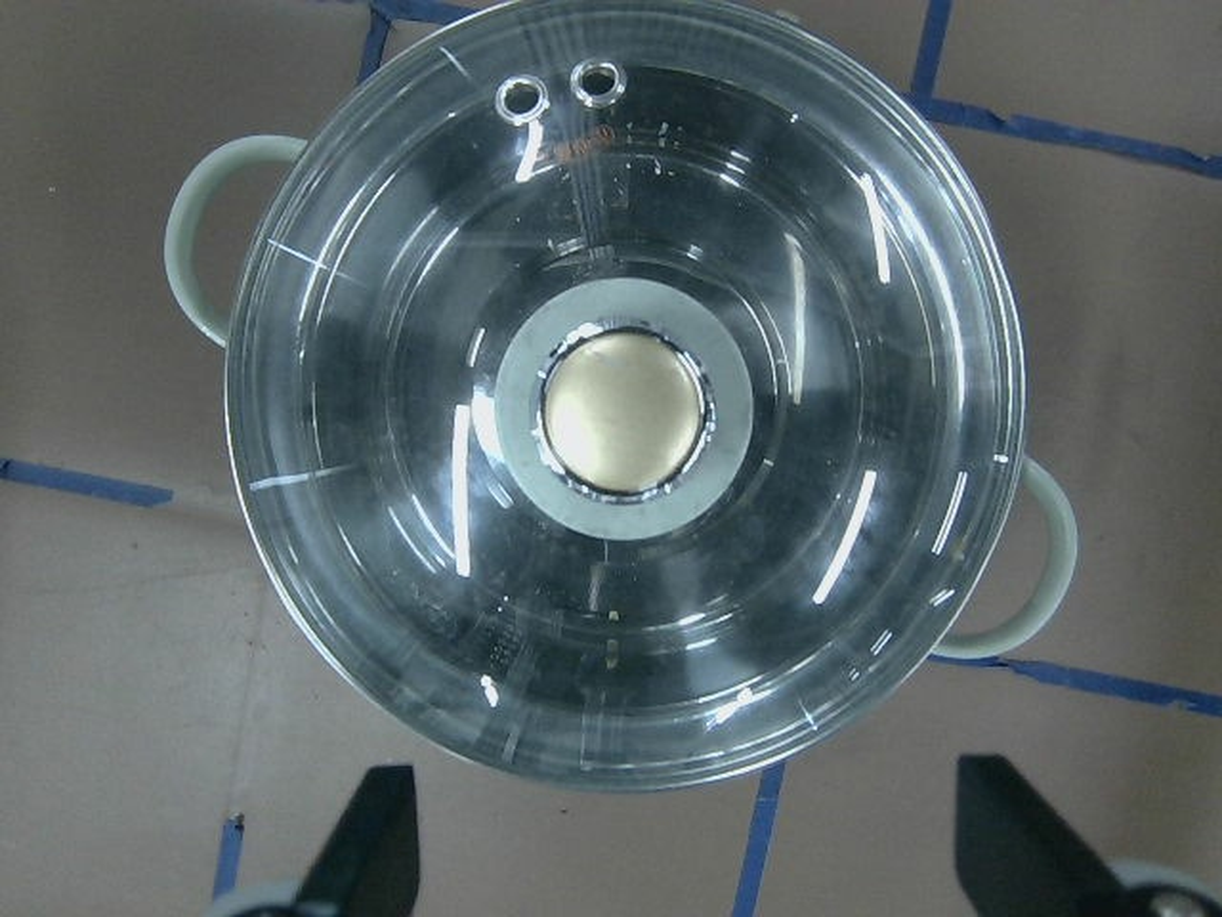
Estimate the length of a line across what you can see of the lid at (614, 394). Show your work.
Physical size ~ 23.9 cm
Edge pixels: (228, 394), (1022, 394)
Apparent size = 1022 - 228 = 794 px
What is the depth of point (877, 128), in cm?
26.3
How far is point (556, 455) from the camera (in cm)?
21.2
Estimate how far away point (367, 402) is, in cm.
30.6
